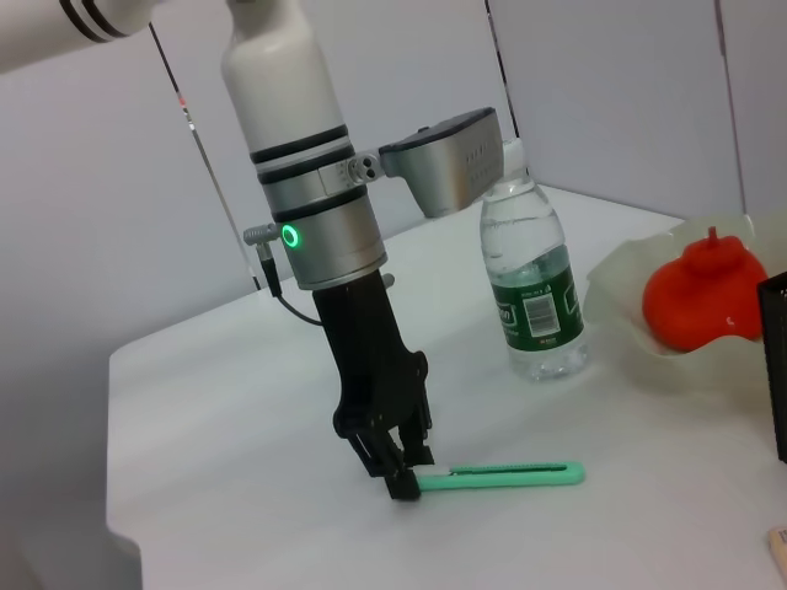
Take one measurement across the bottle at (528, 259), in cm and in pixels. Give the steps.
Real size ≈ 5.9 cm
Edges: (487, 269), (568, 251)
Size in the image = √((568 - 487)² + (269 - 251)²) = 83 px
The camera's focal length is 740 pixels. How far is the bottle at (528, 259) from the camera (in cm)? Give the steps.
Distance = focal length × real size / size in the image = 740 × 5.9 / 83 = 52.6 cm
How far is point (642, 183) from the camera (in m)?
0.809
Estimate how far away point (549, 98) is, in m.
0.917
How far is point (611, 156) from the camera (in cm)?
84.2
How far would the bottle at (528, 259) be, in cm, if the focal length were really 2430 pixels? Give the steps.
Distance = focal length × real size / size in the image = 2430 × 5.9 / 83 = 172.7 cm
